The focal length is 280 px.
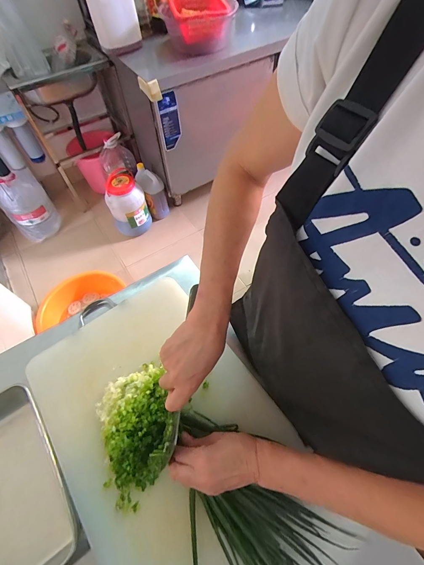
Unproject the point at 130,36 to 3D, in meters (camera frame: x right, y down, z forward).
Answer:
(-0.344, -1.042, 1.166)

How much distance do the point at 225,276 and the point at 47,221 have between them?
1.661 metres

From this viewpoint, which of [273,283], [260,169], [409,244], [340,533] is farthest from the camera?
[340,533]

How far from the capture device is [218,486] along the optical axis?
339mm

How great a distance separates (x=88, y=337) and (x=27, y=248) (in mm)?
1517

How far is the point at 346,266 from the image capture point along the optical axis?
160mm

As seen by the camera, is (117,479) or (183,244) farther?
(183,244)

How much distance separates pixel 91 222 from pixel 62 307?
59.2 cm

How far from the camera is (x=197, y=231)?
5.476 ft

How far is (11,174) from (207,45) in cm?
116.4

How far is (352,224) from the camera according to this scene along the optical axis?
155 millimetres

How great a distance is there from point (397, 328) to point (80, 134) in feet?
7.147

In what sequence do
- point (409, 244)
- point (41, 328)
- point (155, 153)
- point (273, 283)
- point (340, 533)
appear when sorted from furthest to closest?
1. point (155, 153)
2. point (41, 328)
3. point (340, 533)
4. point (273, 283)
5. point (409, 244)

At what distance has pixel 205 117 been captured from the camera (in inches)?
54.93

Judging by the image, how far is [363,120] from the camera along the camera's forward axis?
0.476ft

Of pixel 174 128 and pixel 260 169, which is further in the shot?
pixel 174 128

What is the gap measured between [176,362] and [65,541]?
0.980 ft

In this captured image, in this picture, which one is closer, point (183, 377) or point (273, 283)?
point (273, 283)

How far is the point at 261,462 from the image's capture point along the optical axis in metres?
0.334

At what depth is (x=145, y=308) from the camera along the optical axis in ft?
1.813

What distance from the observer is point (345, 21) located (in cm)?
15.5

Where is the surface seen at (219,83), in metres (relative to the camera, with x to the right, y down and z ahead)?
(0.037, -0.937, 1.294)

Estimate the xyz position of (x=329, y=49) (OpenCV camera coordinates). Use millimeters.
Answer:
(72, -142, 168)
